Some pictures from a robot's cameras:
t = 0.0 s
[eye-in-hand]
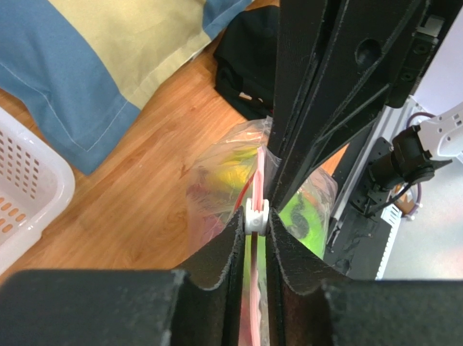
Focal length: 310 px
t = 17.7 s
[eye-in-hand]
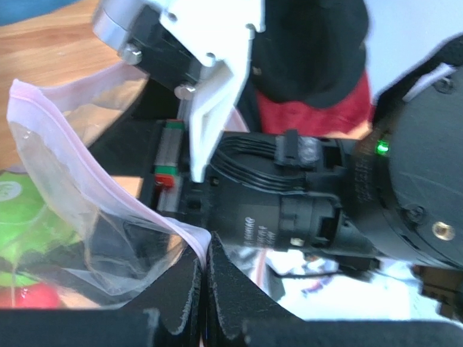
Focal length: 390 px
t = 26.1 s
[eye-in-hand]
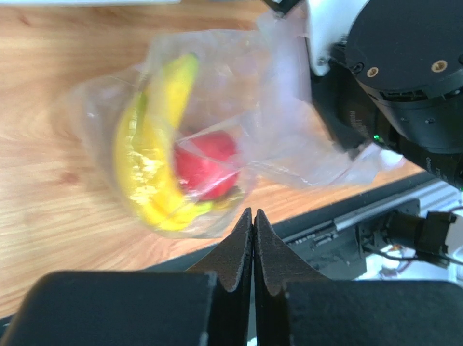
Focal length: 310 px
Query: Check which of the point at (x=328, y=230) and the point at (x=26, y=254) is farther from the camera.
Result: The point at (x=328, y=230)
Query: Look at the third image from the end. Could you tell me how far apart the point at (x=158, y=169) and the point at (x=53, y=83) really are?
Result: 16.9 centimetres
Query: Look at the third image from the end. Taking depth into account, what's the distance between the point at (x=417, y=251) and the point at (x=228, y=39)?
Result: 52.5 centimetres
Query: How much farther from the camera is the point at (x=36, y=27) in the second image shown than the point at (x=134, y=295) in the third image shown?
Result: 29.7 centimetres
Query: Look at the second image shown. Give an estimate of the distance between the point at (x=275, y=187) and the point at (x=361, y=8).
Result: 37.7 centimetres
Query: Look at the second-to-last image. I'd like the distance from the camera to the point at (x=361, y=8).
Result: 46.5 centimetres
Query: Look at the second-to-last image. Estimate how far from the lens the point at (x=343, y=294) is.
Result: 74.0 centimetres
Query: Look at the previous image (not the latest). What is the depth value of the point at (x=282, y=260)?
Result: 58.4 centimetres
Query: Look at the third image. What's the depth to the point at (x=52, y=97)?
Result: 30.1 centimetres
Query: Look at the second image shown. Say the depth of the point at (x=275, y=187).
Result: 17.1 centimetres
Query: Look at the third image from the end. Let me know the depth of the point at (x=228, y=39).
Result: 52.0 centimetres
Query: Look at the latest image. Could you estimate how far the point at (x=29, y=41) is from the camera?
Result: 28.8 centimetres
